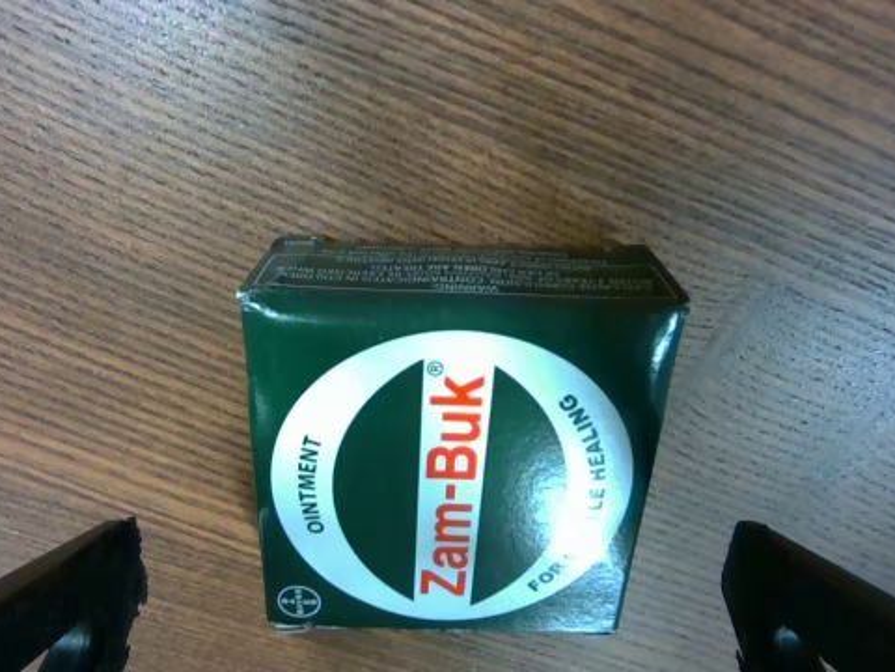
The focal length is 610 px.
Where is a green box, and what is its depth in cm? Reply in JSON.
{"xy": [459, 366], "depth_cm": 8.7}
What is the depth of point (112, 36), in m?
0.10
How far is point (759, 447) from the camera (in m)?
0.12
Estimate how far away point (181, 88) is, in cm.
10.0
